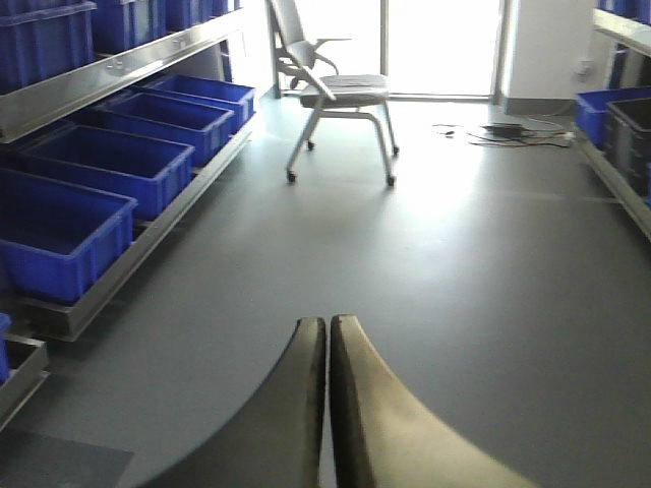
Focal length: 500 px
**Which is further off, the spot at pixel 80,306 or the spot at pixel 438,185?**
spot at pixel 438,185

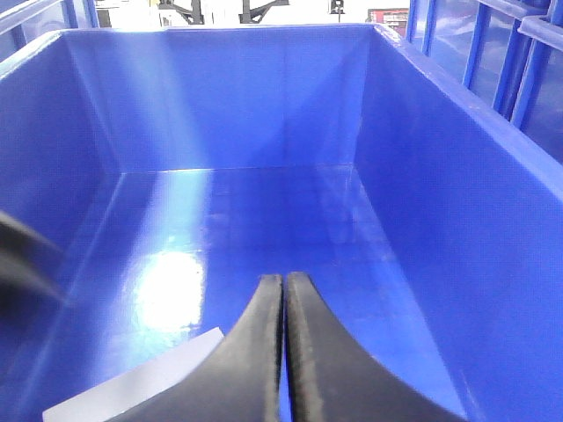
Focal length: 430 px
**Which is further off, the spot at pixel 294,378 or the spot at pixel 462,18?**
spot at pixel 462,18

